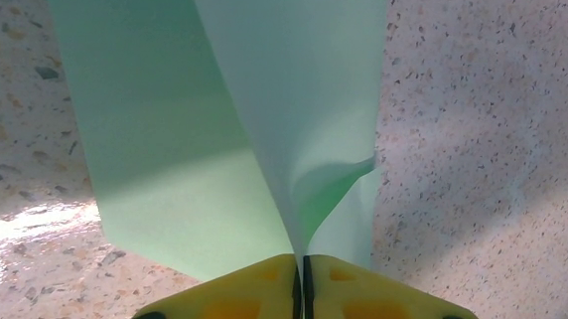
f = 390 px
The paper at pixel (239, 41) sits 0.062 m from the gripper's fingertips.
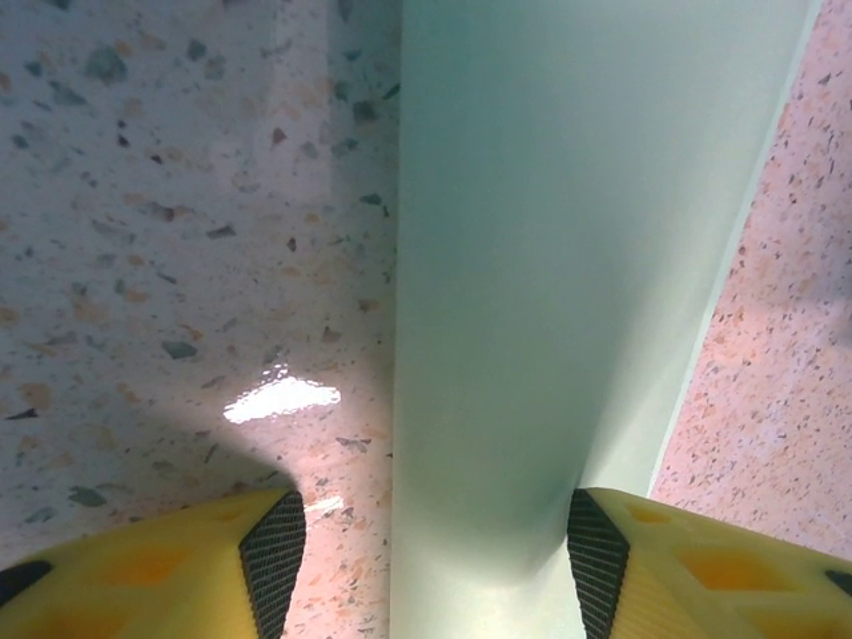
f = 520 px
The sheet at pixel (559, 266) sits 0.049 m from the gripper's fingertips.
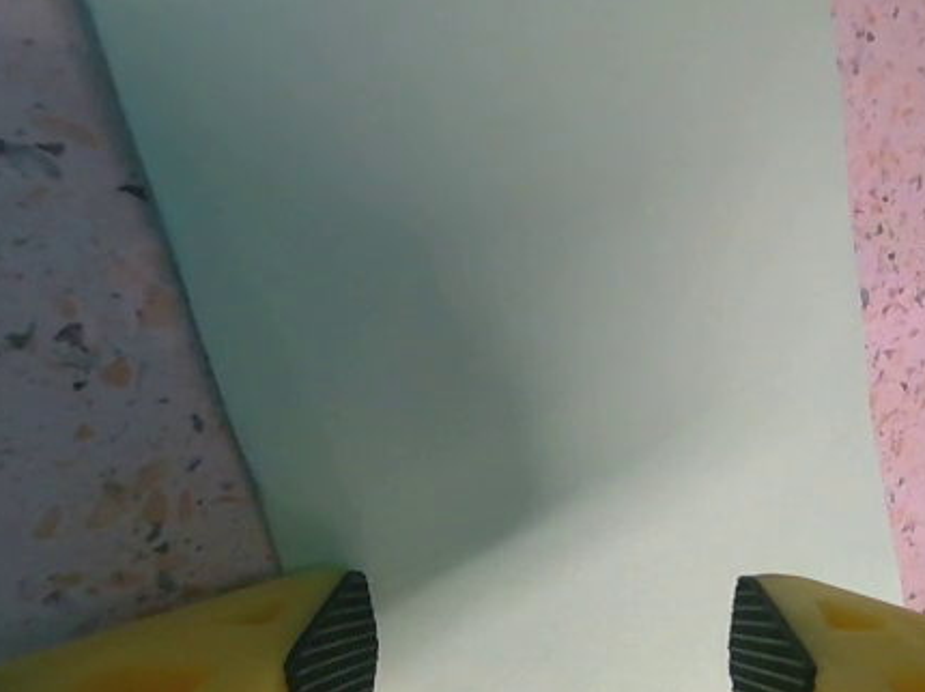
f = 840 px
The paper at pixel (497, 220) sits 0.044 m from the gripper's fingertips.
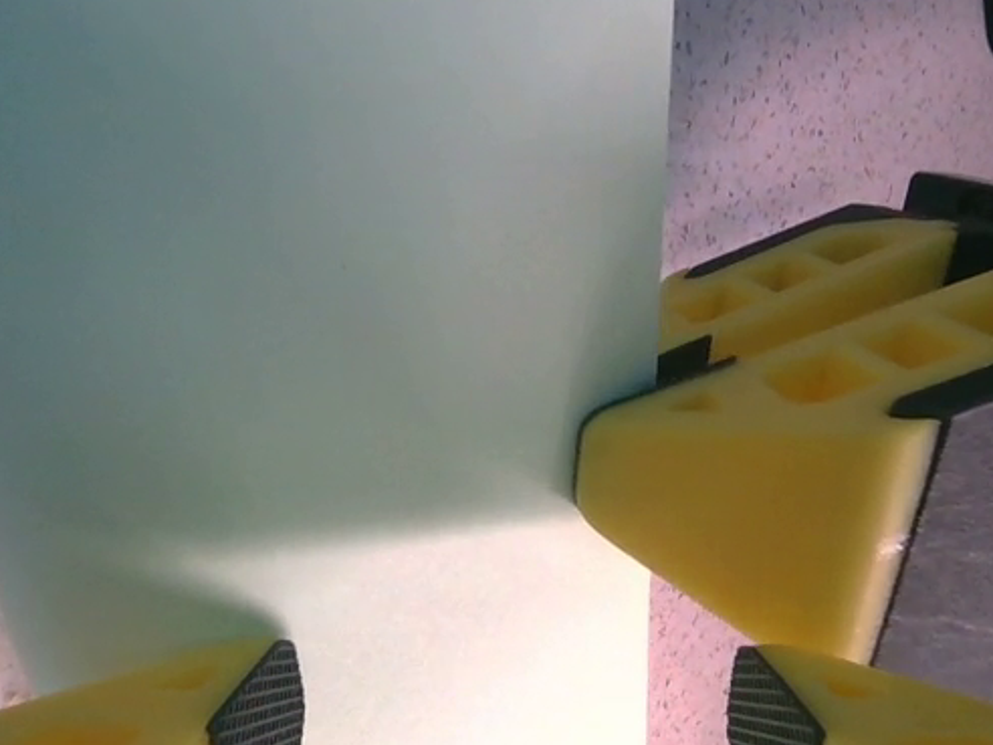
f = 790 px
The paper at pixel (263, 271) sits 0.054 m from the gripper's fingertips.
